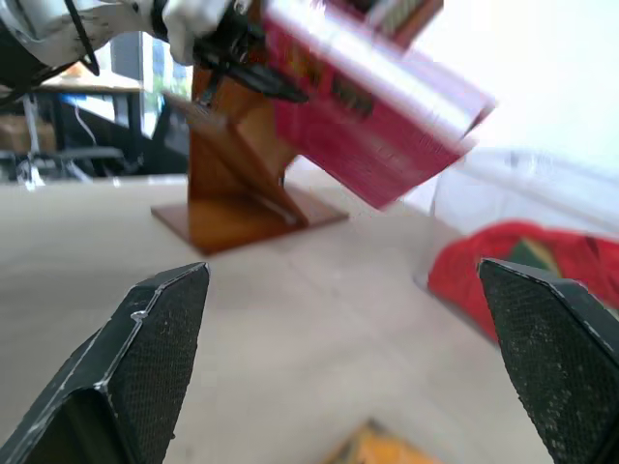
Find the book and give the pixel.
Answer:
(368, 107)

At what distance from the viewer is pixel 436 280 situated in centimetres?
46.6

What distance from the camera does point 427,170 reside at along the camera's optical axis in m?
0.324

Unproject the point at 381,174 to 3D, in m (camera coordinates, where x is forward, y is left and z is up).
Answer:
(0.383, -0.077, 0.059)

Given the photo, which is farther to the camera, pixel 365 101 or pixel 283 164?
pixel 283 164

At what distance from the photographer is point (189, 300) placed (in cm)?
8.9

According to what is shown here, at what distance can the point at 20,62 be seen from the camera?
0.300 meters

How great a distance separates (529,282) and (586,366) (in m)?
0.020

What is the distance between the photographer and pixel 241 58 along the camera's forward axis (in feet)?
1.049

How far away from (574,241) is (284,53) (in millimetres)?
328

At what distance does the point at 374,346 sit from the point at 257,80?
0.273 m

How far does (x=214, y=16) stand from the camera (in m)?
0.291

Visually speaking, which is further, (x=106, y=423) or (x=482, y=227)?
(x=482, y=227)

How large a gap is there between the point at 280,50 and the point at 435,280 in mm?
319

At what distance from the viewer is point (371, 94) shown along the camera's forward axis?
286 millimetres

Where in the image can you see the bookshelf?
(242,184)

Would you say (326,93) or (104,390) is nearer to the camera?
(104,390)

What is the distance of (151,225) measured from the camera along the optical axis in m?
0.543

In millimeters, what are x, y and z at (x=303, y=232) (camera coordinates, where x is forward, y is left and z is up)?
(588, 3, 0)
